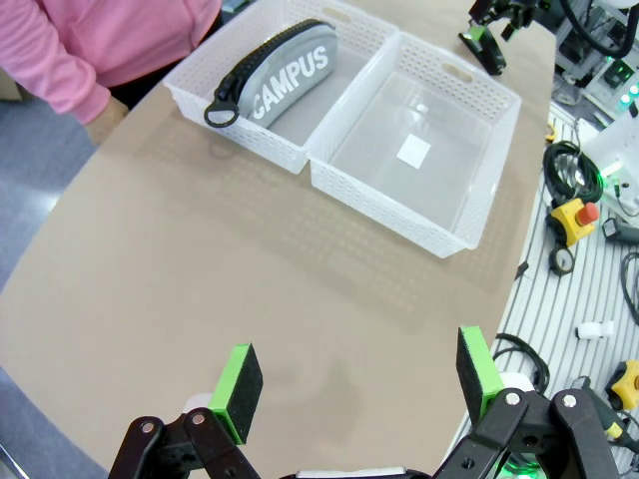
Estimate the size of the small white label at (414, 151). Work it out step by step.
Actual size ≈ 3.5 cm
Edges: (402, 145), (424, 157)
Size in pixels = √((424 − 402)² + (157 − 145)²) = 25 px
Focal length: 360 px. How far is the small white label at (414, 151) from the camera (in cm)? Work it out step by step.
Depth = focal length × actual size / size in pixels = 360 × 3.5 / 25 = 50.4 cm
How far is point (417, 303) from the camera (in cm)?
41.7
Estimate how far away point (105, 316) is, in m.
0.371
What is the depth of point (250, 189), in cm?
44.4
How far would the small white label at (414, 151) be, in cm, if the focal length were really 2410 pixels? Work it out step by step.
Depth = focal length × actual size / size in pixels = 2410 × 3.5 / 25 = 337.4 cm
